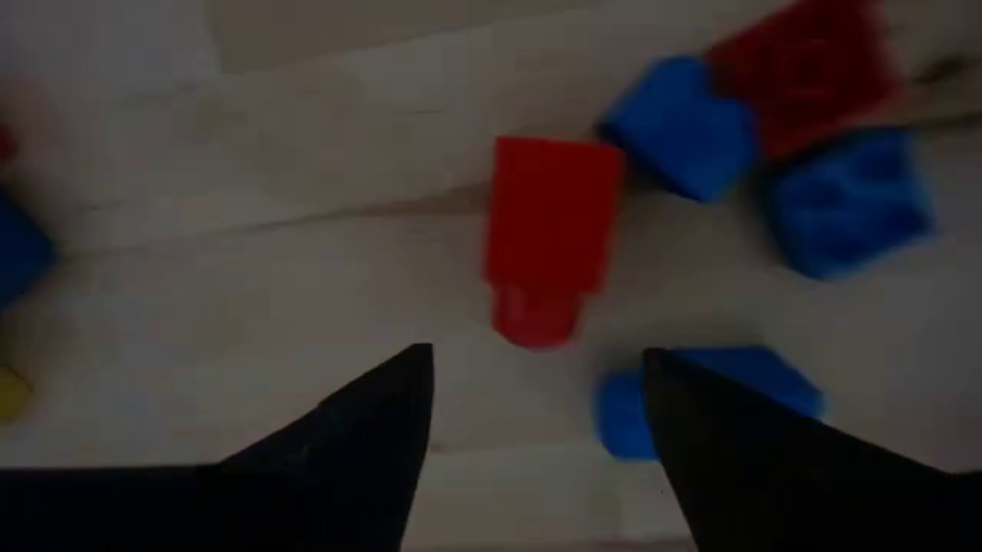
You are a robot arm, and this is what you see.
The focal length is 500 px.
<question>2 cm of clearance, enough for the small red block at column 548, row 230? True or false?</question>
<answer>False</answer>
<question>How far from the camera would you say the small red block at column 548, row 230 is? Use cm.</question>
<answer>12.5 cm</answer>
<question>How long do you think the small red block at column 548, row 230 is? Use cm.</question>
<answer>5.5 cm</answer>
